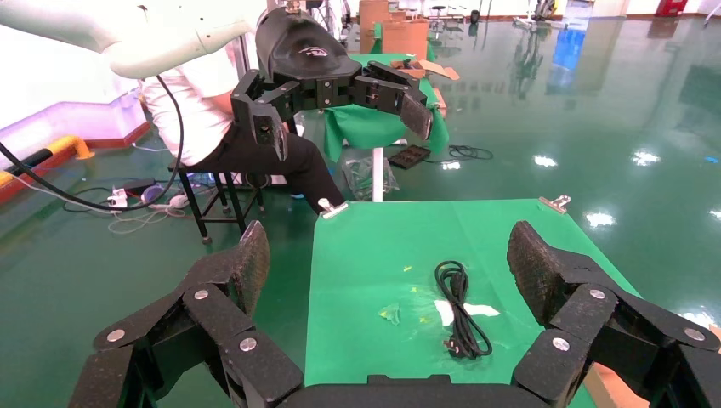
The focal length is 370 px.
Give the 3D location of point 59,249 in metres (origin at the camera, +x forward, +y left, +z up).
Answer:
(1.880, 1.555, -0.212)

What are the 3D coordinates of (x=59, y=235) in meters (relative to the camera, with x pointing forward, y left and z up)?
(1.982, 1.640, -0.146)

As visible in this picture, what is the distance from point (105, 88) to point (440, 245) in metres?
2.77

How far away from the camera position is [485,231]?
2.708ft

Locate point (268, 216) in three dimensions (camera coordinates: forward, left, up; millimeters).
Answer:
(2061, 524, -46)

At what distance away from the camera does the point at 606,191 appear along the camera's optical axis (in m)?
2.23

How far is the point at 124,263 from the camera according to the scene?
5.873 ft

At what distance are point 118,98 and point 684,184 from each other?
3.83 meters

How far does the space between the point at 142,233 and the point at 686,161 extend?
348.0 centimetres

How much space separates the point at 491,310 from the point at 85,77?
3.00m

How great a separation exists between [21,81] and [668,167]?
417.3 centimetres

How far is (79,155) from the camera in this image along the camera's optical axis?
8.573ft

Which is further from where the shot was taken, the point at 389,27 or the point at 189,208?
the point at 389,27

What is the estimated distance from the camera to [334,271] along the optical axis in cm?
72.3

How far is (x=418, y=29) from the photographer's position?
3.32 metres

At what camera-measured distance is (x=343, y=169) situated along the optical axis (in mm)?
2478

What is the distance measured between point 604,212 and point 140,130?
3.29m

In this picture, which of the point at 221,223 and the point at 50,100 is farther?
the point at 50,100

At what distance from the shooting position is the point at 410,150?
2708 mm

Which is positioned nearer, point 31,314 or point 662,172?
point 31,314

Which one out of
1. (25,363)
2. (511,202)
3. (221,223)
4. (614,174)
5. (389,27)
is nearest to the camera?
(511,202)

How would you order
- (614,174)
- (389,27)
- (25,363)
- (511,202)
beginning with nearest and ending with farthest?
(511,202) → (25,363) → (614,174) → (389,27)

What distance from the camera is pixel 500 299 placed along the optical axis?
2.171 ft
